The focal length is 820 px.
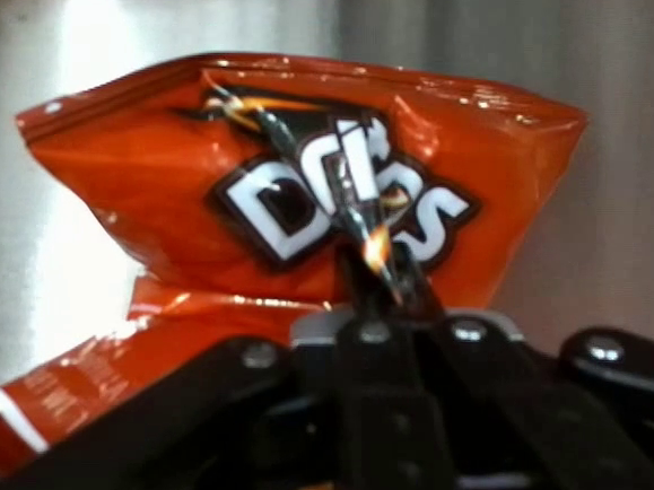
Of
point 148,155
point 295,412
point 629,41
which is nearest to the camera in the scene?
point 295,412

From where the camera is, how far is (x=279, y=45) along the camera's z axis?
227 mm

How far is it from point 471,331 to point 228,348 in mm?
38

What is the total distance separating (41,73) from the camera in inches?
9.18

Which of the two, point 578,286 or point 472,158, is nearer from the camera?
point 472,158

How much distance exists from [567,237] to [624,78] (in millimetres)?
44

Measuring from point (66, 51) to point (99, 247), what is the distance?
0.193 ft

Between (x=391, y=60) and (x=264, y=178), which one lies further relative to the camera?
(x=391, y=60)

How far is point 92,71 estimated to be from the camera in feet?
0.760

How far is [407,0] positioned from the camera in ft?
0.729

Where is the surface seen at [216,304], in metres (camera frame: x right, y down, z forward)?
(-0.023, 0.012, 0.169)

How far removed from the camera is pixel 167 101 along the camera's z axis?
0.164 meters

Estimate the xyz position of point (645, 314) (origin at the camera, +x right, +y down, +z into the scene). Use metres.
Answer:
(0.084, 0.018, 0.234)

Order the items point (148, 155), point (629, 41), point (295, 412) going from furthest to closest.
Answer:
point (629, 41)
point (148, 155)
point (295, 412)

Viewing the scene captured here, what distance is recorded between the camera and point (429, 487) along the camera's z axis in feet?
0.286

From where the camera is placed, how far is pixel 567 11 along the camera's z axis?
219 millimetres

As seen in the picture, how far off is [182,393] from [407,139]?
0.077m

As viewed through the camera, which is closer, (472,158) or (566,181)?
(472,158)

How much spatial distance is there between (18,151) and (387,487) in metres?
0.187

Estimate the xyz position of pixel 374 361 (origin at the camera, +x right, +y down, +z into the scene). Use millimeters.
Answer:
(6, 17, 120)

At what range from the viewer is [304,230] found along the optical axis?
6.35 inches

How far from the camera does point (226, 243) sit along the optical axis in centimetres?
16.3

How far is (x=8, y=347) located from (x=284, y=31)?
0.129 m
